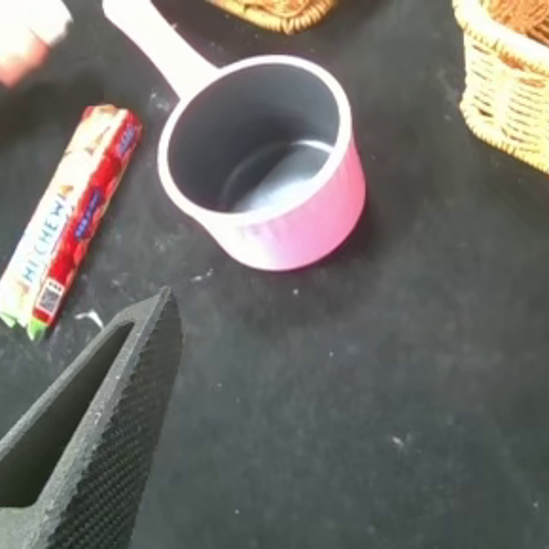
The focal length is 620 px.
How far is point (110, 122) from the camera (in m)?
0.339
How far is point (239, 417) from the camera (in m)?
0.284
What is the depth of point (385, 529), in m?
0.253
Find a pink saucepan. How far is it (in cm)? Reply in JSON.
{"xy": [258, 163], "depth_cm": 32.5}
